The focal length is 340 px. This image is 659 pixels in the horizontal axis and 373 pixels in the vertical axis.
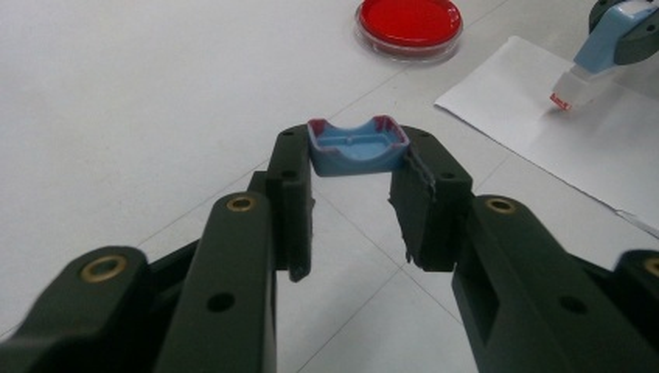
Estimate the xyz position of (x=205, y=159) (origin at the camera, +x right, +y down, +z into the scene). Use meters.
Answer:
(-0.070, -0.016, 0.190)

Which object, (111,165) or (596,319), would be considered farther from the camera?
(111,165)

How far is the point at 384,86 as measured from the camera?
0.745 ft

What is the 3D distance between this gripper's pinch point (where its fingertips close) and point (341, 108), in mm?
116

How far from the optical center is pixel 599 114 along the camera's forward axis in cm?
21.4

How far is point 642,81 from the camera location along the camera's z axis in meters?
0.233

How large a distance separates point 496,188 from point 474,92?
0.253ft

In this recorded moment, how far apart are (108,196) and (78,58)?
13.2 centimetres

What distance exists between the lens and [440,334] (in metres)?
0.140

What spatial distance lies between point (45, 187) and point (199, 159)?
0.260 feet

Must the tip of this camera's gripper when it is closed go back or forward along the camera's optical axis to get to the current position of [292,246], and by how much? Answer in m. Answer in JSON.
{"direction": "back", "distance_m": 0.025}

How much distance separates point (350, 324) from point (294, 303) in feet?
0.083

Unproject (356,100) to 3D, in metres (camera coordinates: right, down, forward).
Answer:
(0.018, -0.056, 0.219)

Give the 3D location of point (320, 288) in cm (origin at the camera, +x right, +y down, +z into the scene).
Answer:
(-0.4, 4.5, 15.0)

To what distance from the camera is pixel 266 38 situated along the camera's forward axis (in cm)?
25.6

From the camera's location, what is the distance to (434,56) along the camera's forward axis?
0.798ft

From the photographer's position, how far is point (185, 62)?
0.780 feet

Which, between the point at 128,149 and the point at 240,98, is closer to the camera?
the point at 128,149

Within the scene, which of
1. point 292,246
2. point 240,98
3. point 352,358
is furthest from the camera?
point 240,98

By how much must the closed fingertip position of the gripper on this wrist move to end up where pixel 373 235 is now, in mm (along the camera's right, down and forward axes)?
(17, 28, 57)

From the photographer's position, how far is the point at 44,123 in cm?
20.2

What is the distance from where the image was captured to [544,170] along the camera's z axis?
0.188 meters

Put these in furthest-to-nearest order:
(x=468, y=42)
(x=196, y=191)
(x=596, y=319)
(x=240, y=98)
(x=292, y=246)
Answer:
(x=468, y=42) > (x=240, y=98) > (x=196, y=191) > (x=292, y=246) > (x=596, y=319)

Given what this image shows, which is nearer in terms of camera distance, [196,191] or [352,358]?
[352,358]

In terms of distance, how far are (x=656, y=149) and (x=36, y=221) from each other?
34.1cm

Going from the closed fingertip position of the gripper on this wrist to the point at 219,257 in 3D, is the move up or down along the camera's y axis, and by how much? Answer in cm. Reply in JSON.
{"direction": "down", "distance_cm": 1.8}

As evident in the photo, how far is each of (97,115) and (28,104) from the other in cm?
4.6
